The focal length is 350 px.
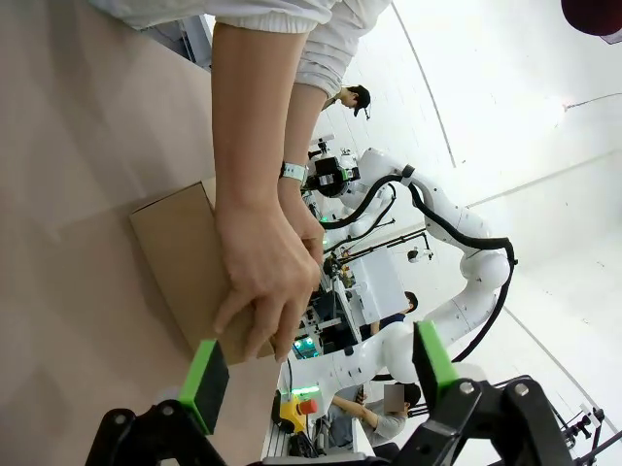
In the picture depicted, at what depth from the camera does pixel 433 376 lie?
4.13 inches

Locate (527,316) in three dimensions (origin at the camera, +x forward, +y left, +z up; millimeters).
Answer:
(3273, -2339, -847)

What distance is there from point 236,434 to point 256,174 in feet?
0.935

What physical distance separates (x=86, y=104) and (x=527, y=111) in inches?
184.07

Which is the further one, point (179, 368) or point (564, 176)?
point (564, 176)

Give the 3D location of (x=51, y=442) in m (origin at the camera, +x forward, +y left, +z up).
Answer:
(0.136, 0.148, -0.116)

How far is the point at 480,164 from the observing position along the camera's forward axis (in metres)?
3.878

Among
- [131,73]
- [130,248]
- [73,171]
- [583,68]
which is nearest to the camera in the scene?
[73,171]

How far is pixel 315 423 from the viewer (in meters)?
1.009

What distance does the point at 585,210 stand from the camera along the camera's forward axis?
3.820 meters

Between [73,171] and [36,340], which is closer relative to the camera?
[36,340]

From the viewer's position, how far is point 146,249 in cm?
31.0

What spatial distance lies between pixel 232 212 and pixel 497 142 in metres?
4.353

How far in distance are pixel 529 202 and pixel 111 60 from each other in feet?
15.376

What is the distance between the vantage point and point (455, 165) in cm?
391.4

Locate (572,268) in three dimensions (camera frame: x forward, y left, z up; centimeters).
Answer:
(359.4, -330.4, -38.5)

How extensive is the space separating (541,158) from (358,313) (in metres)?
3.234

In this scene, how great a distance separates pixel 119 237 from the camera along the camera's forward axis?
0.280m

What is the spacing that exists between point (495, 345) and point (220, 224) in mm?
3564

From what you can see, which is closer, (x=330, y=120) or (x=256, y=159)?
(x=256, y=159)

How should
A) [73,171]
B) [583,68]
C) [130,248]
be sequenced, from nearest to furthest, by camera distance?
[73,171] → [130,248] → [583,68]

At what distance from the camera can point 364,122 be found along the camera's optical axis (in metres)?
3.904

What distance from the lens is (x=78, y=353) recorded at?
0.621ft
